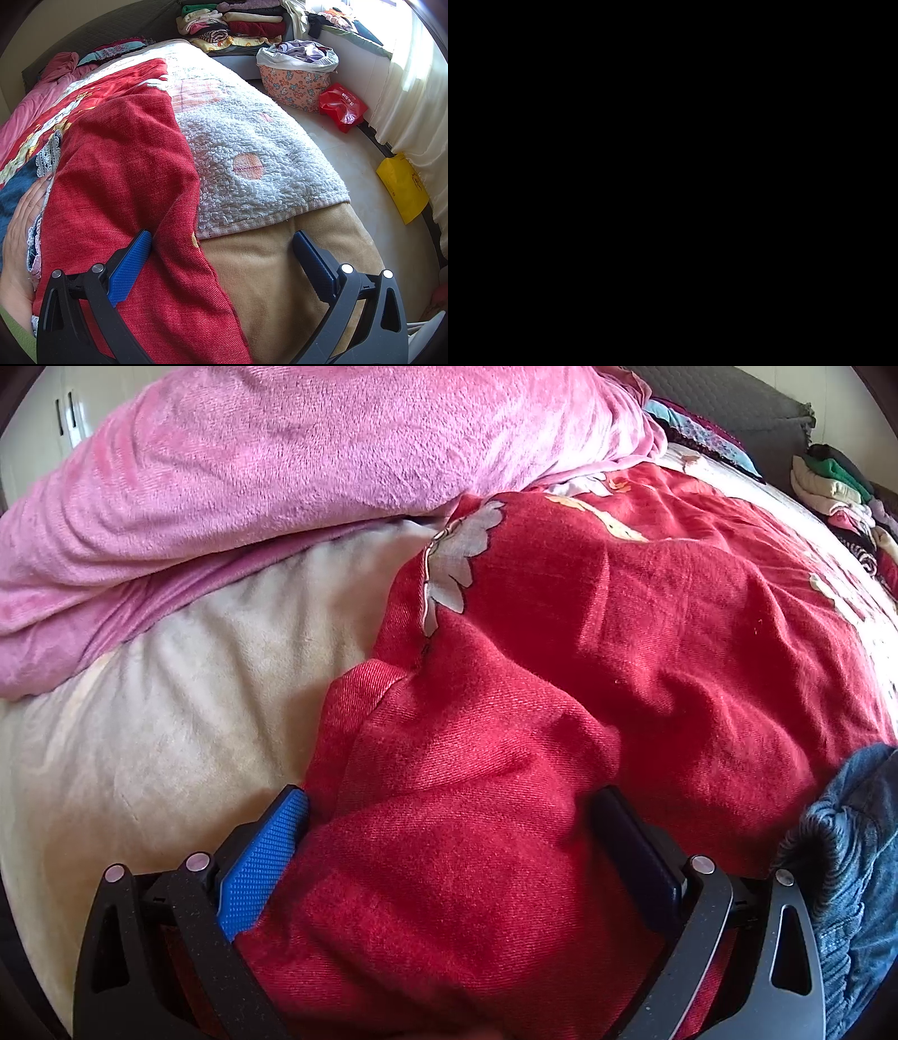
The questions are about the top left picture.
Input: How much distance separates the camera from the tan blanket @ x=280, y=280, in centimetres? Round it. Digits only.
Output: 8
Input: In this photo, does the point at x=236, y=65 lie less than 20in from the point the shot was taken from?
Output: No
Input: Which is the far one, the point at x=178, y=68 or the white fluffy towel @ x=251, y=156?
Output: point at x=178, y=68
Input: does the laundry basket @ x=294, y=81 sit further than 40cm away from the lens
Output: Yes
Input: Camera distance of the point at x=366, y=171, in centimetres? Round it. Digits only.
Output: 67
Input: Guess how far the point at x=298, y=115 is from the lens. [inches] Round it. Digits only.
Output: 38
